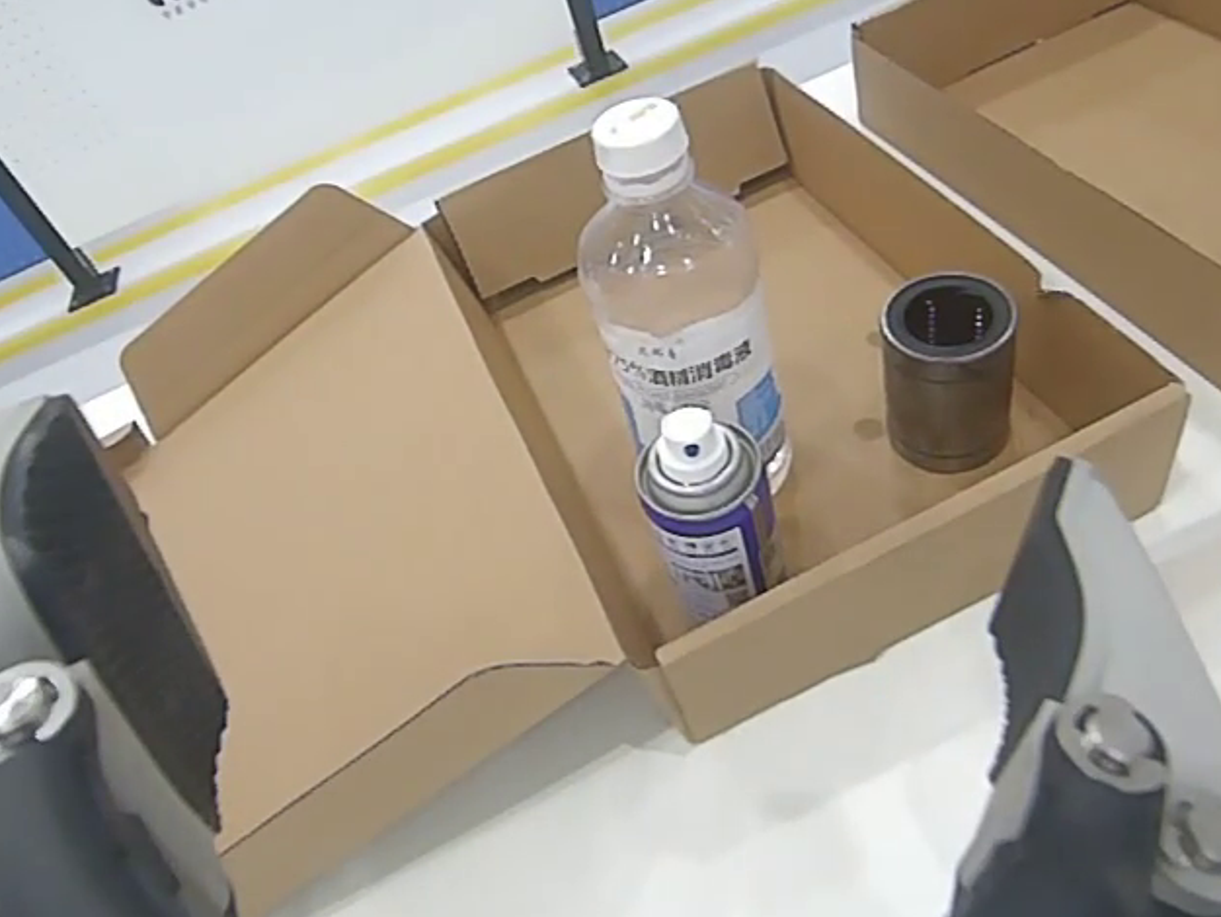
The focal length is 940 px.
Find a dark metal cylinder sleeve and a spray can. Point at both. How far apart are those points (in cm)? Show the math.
Dark metal cylinder sleeve: pixel (948, 330), depth ≈ 38.2 cm
Spray can: pixel (707, 496), depth ≈ 30.3 cm
Offset across the image ≈ 12.7 cm
Depth offset = 38.2 - 30.3 = 7.9 cm
Total distance = sqrt(offset across the image^2 + depth offset^2) = sqrt(12.7^2 + 7.9^2) = 15.0 cm
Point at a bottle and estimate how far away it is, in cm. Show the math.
Position in the image: (671, 266)
Opposite edges: (592, 313), (760, 286)
Size in pixels = sqrt((760 - 592)^2 + (313 - 286)^2) = 170 px
Actual size ≈ 6.0 cm
Depth = focal length * actual size / size in pixels = 940 * 6.0 / 170 = 33.2 cm
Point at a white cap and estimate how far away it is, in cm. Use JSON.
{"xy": [636, 145], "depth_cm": 29.8}
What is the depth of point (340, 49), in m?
2.328
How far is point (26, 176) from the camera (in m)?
2.309
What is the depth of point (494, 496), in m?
0.376
